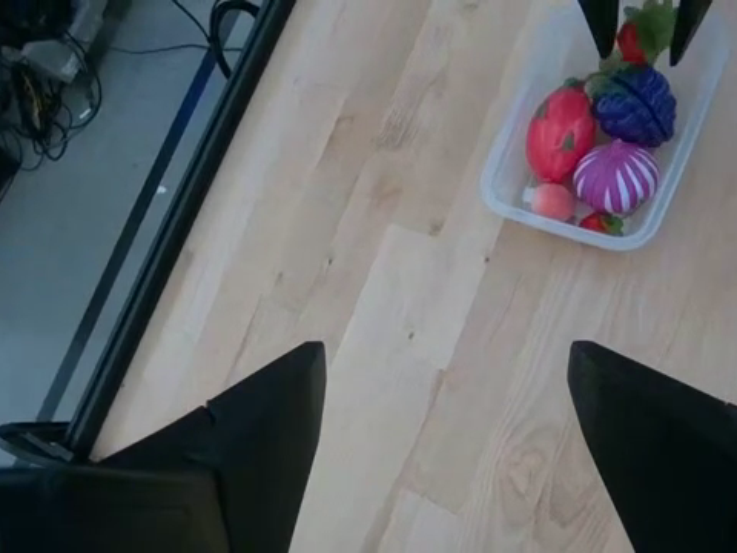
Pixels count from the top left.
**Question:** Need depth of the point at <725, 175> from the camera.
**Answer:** approximately 33.0 cm

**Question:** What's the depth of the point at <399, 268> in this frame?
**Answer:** approximately 41.3 cm

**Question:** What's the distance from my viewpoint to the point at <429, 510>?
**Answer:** approximately 35.6 cm

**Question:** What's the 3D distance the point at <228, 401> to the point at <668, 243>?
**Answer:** approximately 35.0 cm

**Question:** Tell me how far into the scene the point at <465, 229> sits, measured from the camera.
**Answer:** approximately 39.7 cm

